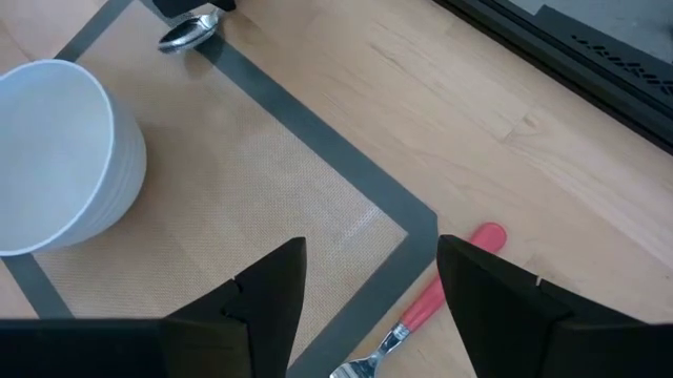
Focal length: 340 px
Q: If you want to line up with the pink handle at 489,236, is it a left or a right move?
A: right
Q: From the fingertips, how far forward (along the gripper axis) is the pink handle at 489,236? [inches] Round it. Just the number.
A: 5
